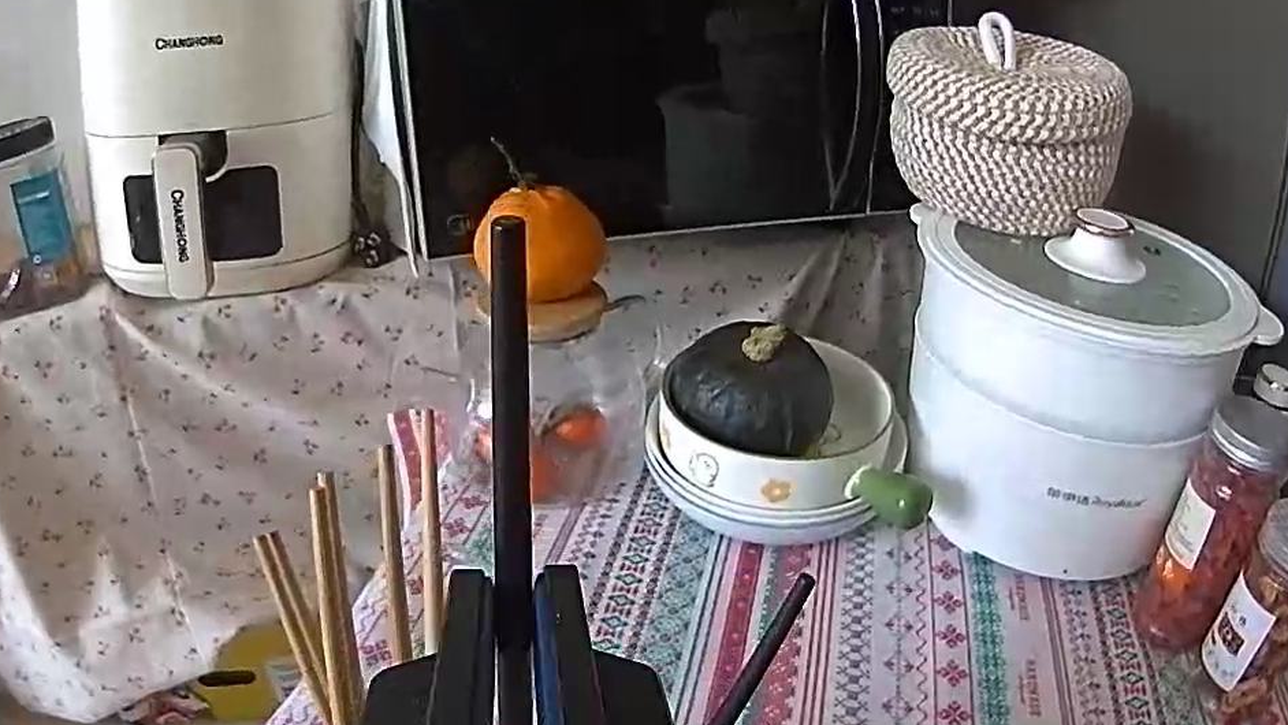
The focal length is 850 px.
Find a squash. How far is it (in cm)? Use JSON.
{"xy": [752, 387], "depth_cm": 47.6}
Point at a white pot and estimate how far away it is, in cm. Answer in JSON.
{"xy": [1041, 499], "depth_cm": 40.4}
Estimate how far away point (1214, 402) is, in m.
0.35
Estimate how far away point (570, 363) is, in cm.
52.9
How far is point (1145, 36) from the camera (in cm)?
53.3
